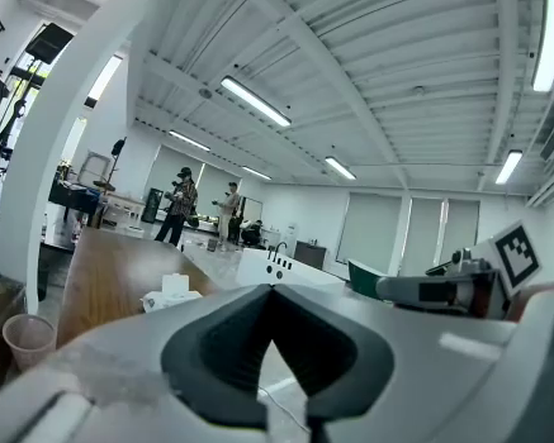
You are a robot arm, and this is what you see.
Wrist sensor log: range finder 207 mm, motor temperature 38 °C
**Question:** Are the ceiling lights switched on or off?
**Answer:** The ceiling lights are switched on.

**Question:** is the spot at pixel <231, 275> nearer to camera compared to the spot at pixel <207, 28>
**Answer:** No

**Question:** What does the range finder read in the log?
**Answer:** 207 mm

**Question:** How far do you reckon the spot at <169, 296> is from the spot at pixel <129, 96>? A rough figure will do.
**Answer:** ~4.4 metres

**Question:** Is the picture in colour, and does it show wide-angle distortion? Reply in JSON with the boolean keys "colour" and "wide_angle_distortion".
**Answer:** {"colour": true, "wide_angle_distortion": true}

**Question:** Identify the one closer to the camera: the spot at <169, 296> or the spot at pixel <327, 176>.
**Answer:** The spot at <169, 296>

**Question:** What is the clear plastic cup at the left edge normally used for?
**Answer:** It is normally used for holding a drink.

